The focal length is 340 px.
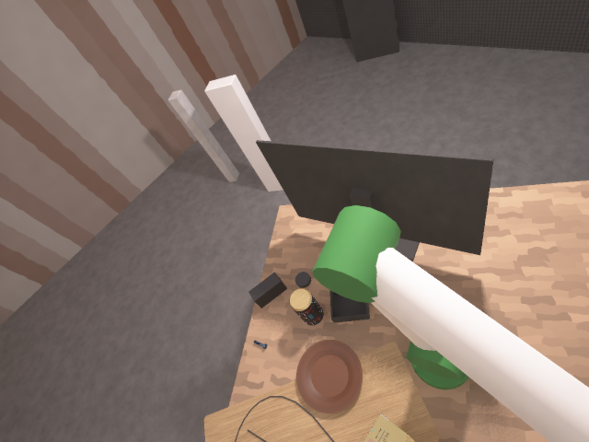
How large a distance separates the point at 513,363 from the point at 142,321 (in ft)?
6.760

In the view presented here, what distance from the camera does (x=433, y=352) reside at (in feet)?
2.159

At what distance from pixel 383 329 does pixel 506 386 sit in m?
0.512

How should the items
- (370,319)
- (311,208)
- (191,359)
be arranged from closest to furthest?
(370,319) → (311,208) → (191,359)

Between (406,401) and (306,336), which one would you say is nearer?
(406,401)

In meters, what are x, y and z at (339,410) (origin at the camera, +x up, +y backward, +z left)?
(-0.461, -0.819, -0.109)

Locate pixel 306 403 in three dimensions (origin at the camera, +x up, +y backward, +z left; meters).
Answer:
(-0.464, -0.852, -0.032)

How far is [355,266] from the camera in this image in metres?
0.472

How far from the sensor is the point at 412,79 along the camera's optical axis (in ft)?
8.061

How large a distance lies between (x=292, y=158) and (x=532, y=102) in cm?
183.1

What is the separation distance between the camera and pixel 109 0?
2.212 metres

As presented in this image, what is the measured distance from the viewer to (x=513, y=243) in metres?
0.916

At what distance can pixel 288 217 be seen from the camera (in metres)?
1.261

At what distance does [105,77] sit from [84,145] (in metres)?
0.506

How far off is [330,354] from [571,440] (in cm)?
58.8

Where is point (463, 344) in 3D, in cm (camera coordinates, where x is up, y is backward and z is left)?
(-15.7, -42.6, -21.4)

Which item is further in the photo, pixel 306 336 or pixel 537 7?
pixel 537 7

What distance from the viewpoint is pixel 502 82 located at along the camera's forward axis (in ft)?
6.977

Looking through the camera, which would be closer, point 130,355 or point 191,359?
point 191,359

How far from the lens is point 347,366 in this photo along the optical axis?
87.8 cm

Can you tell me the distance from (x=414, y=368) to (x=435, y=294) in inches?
17.21

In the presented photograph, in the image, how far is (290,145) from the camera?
0.837m

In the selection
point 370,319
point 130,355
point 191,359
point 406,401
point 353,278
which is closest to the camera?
point 353,278
